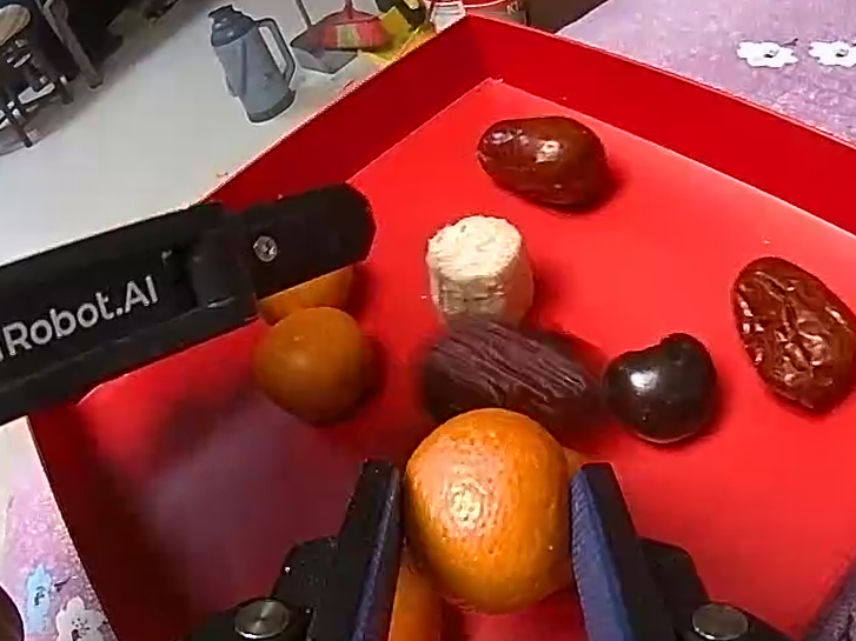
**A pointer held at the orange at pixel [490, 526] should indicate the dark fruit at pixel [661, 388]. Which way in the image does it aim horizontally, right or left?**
Right

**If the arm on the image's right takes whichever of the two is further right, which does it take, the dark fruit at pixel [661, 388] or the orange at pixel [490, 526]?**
The dark fruit

